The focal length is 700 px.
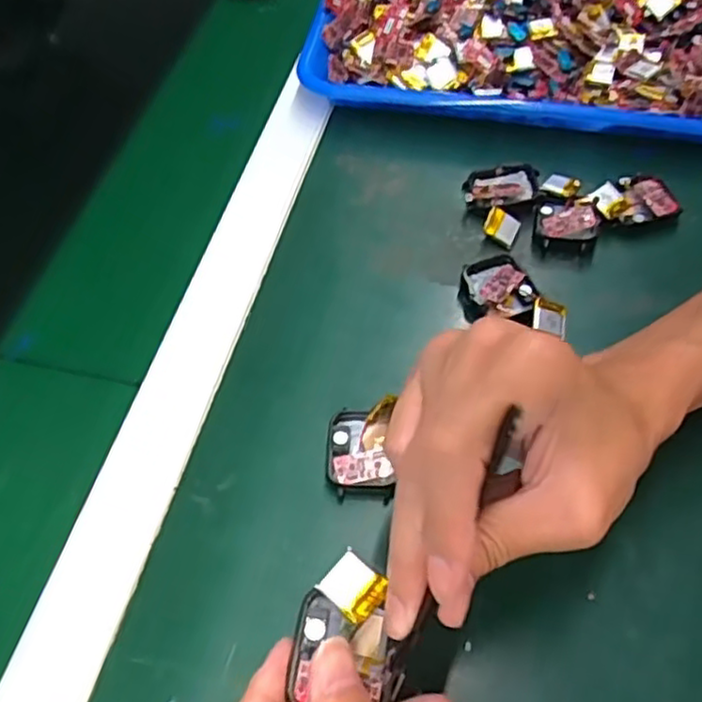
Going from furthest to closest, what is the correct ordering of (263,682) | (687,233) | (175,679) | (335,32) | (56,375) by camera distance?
1. (335,32)
2. (687,233)
3. (56,375)
4. (175,679)
5. (263,682)

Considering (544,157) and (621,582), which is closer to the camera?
(621,582)

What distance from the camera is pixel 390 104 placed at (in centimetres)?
48.3

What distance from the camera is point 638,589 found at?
1.045ft

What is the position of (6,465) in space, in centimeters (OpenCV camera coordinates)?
(-18.4, 6.2, 38.2)

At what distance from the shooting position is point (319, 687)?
230mm

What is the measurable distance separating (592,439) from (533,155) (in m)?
0.29

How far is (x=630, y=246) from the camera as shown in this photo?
17.24 inches

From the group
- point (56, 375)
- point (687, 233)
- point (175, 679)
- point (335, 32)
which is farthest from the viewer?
point (335, 32)

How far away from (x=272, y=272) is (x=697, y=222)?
27.2 cm

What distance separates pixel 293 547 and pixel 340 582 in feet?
0.28

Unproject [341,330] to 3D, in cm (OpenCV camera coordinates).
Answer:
(-0.5, -1.2, 40.6)

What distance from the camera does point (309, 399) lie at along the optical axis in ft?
1.26

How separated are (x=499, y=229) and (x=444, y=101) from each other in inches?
4.19

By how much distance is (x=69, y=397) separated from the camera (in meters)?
0.40

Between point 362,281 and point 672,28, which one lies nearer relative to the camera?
point 362,281

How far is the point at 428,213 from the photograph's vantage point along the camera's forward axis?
17.90 inches

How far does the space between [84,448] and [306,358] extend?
0.427ft

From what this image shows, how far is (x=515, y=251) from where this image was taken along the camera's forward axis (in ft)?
1.41

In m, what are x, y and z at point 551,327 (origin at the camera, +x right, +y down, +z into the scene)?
(0.114, -0.013, 0.395)

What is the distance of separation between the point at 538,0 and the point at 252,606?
47.9 centimetres

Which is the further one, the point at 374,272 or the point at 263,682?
the point at 374,272

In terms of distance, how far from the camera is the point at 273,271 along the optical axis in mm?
432
